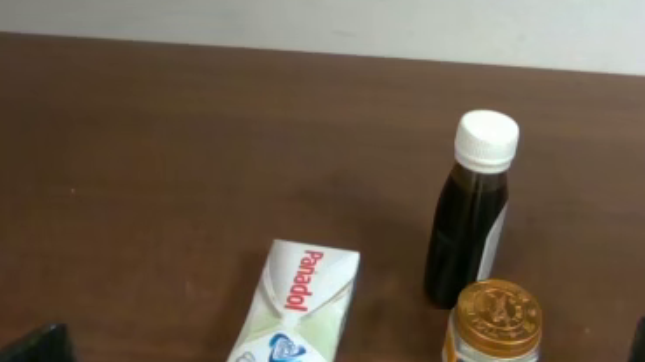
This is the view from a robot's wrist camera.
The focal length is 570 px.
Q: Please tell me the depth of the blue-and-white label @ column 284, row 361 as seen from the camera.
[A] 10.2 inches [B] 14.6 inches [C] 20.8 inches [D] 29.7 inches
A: [A]
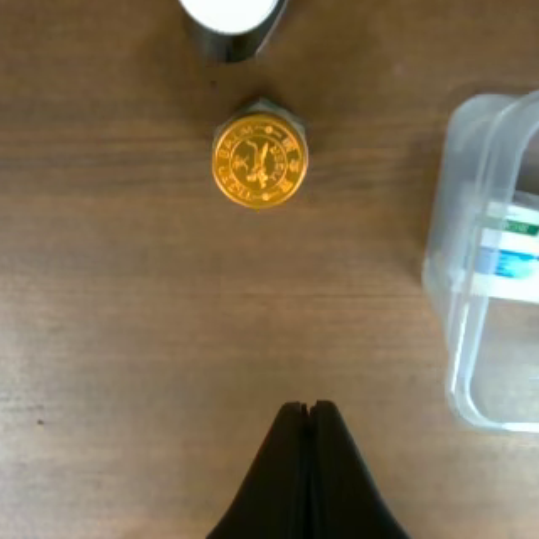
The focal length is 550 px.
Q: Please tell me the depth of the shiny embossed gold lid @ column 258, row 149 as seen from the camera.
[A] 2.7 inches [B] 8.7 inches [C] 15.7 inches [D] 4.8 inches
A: [B]
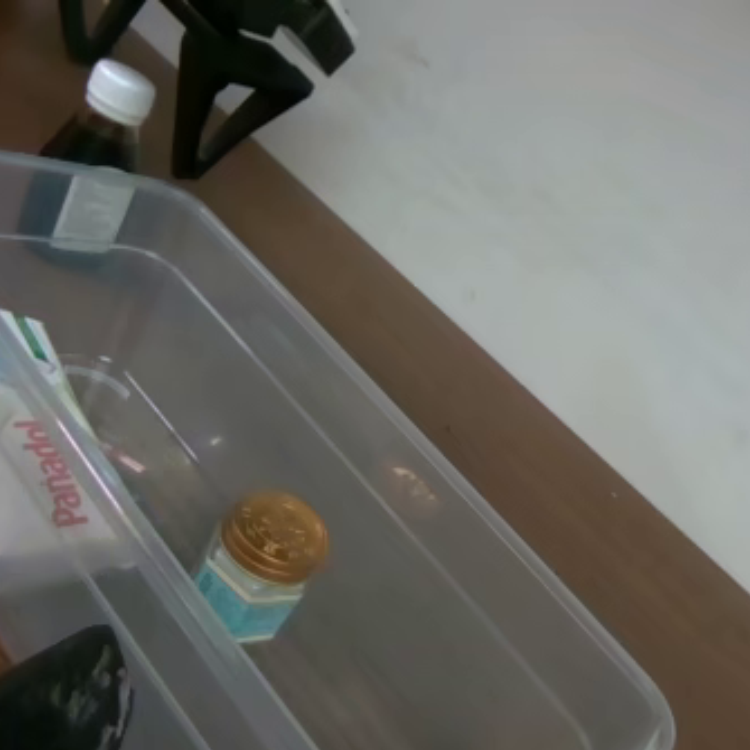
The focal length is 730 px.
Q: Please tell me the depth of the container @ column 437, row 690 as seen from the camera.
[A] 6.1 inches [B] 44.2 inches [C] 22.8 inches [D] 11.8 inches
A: [D]
